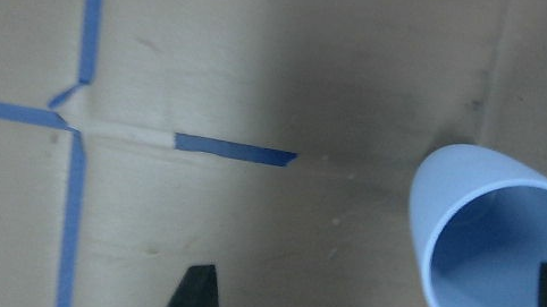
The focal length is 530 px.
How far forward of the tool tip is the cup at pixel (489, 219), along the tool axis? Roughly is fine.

Around 15 centimetres forward.

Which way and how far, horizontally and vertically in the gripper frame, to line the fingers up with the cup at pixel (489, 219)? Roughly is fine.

It's 8 centimetres to the right and 4 centimetres down.

